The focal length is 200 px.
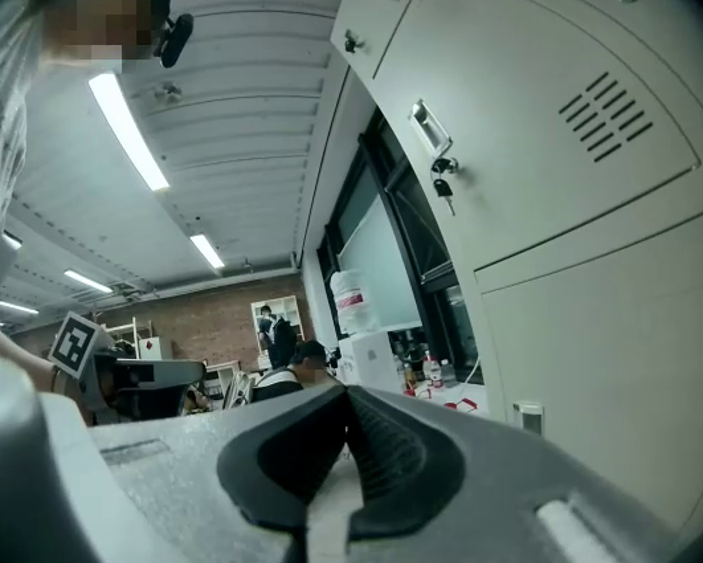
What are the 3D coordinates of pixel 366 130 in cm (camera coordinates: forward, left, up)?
(169.7, -15.0, 147.9)

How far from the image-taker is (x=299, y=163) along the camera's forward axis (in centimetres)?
226.4

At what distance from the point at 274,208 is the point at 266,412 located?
3356 millimetres

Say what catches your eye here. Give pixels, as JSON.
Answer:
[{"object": "locker door", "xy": [544, 119]}]

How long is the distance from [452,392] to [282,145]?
8.904 feet

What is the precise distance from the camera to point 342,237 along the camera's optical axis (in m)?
3.19

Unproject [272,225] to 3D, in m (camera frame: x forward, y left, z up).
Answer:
(3.361, 1.415, 1.001)

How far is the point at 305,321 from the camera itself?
14.515 ft

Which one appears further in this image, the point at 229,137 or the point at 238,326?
the point at 238,326

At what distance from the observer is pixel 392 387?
1248mm

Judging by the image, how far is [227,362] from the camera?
3.74 metres

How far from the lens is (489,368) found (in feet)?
0.76

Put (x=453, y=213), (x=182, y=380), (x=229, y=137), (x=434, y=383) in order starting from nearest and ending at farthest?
(x=182, y=380) → (x=453, y=213) → (x=434, y=383) → (x=229, y=137)

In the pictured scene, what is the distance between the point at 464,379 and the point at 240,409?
1.47 meters

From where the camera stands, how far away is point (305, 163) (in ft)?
7.50

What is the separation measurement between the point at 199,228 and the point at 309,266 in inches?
84.22

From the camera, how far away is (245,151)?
1.82 meters

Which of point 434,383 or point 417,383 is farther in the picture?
point 417,383
